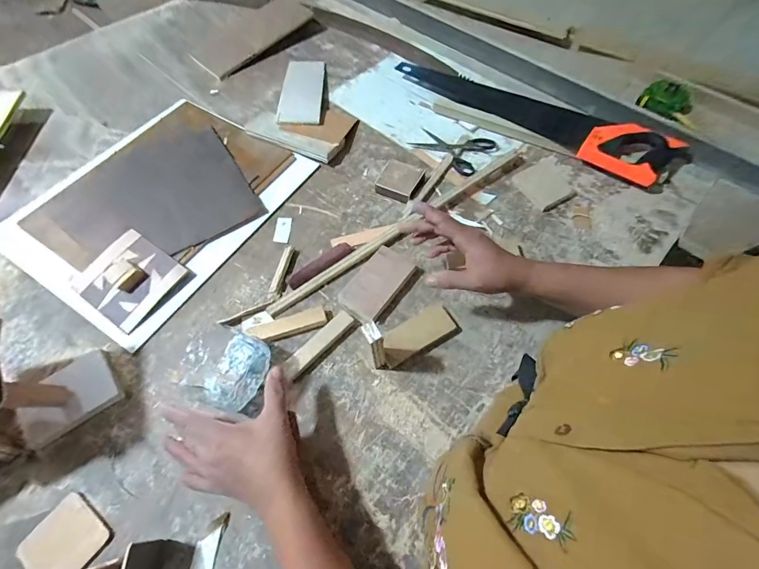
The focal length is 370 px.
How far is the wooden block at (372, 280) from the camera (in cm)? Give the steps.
Opposite edges: (403, 255), (351, 315)
True size across the line of sight ≈ 11.2 cm
Size in pixels = √((403 - 351)² + (315 - 255)²) = 79 px
Depth = focal length × true size / size in pixels = 370 × 11.2 / 79 = 52.5 cm
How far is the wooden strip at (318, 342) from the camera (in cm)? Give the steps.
Opposite edges: (285, 375), (351, 316)
True size across the line of sight ≈ 11.5 cm
Size in pixels = √((351 - 285)² + (375 - 316)²) = 89 px
Depth = focal length × true size / size in pixels = 370 × 11.5 / 89 = 47.8 cm
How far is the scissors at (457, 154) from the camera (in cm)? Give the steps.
Opposite edges: (407, 143), (497, 148)
True size across the line of sight ≈ 16.0 cm
Size in pixels = √((497 - 407)² + (148 - 143)²) = 90 px
Depth = focal length × true size / size in pixels = 370 × 16.0 / 90 = 65.8 cm
